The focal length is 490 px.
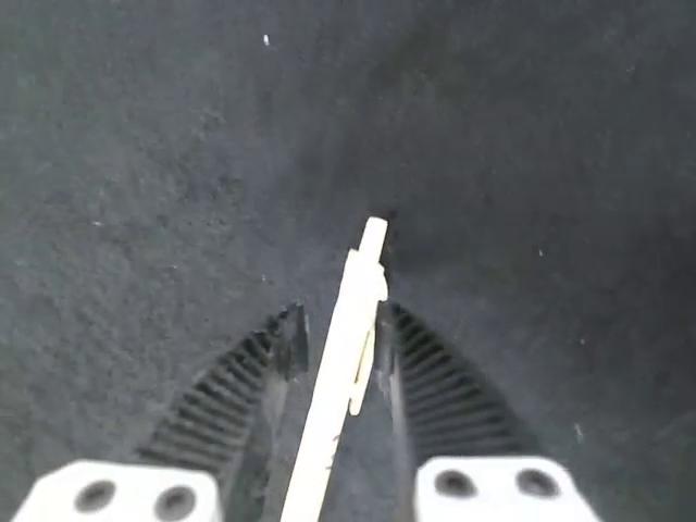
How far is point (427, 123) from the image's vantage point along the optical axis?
0.489ft

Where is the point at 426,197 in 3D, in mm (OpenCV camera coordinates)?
(22, -20, 152)

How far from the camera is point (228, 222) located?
0.550ft

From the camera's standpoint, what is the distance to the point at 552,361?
0.509ft

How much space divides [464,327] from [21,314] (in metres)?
0.164

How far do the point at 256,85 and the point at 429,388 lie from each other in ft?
0.361

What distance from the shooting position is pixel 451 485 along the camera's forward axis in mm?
79

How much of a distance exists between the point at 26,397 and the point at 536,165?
20.4cm

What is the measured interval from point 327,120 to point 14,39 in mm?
115

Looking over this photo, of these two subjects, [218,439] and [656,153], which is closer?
[218,439]

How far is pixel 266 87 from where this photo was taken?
15.9 centimetres

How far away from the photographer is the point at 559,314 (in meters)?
0.153

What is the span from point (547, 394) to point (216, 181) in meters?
0.129

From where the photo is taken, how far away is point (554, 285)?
152 mm

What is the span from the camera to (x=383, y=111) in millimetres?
151

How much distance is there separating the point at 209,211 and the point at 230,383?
82mm

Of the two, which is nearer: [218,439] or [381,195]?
[218,439]

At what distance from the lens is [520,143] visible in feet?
0.483

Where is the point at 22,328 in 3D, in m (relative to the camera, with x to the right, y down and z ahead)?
(-0.127, 0.026, 0.187)

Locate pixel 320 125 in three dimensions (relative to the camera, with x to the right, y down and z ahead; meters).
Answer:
(-0.011, -0.043, 0.155)

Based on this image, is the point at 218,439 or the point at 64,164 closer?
the point at 218,439
